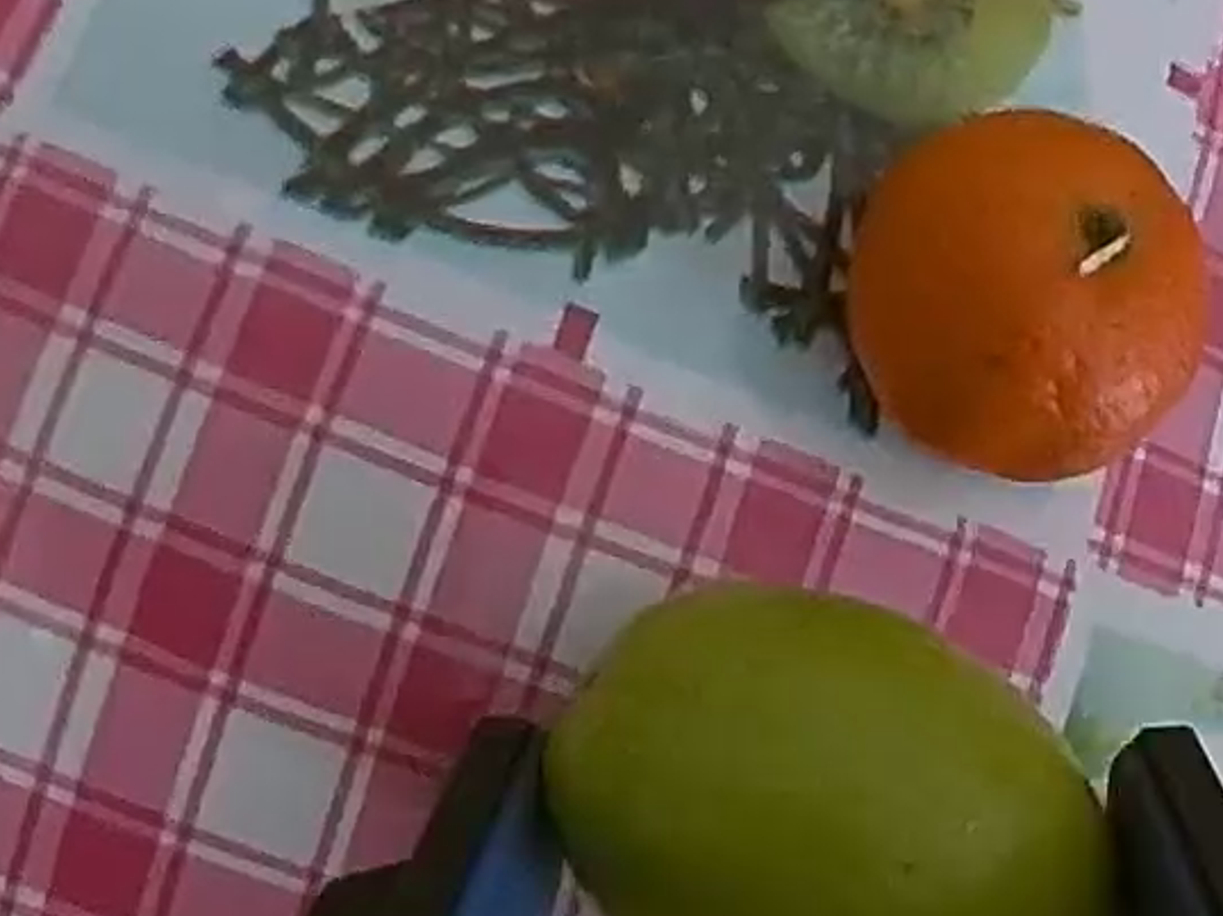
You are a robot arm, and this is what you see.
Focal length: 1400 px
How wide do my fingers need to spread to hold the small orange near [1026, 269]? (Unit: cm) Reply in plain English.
About 3.5 cm.
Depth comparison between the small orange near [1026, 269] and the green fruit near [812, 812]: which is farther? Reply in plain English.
The small orange sits farther back.
